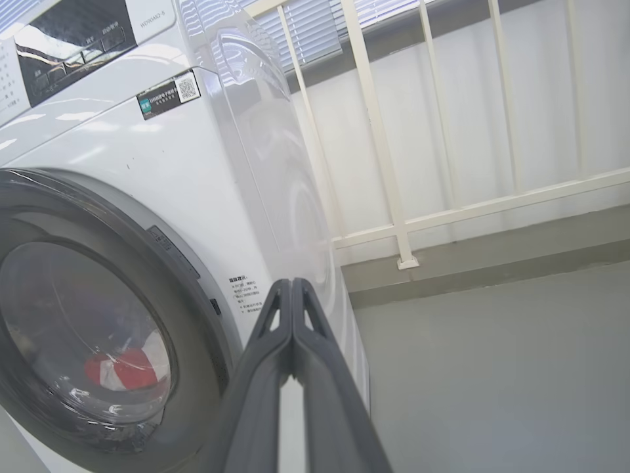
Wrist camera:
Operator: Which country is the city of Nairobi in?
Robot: Kenya
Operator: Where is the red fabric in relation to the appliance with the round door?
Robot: The red fabric is inside the washing machine.
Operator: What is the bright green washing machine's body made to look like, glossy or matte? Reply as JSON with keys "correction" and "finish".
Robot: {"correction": "The washing machine is white, not bright green.", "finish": "glossy"}
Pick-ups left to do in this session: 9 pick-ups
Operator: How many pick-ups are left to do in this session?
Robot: 9 pick-ups
Operator: Tell me if the surface at (409, 338) is farther away than the surface at (436, 282). Yes or no?
Robot: No
Operator: what is distance of the surface at (427, 164) to the camera
(Unit: cm)
Robot: 107.8cm
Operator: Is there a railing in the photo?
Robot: Yes, there is a railing with upright bars.
Operator: distance the clothes @ (125, 370) and the surface at (398, 114)
(Unit: cm)
Robot: 99.0cm
Operator: How far off is the clothes @ (125, 370) from whoever took this picture, in cm?
Robot: 50.5cm
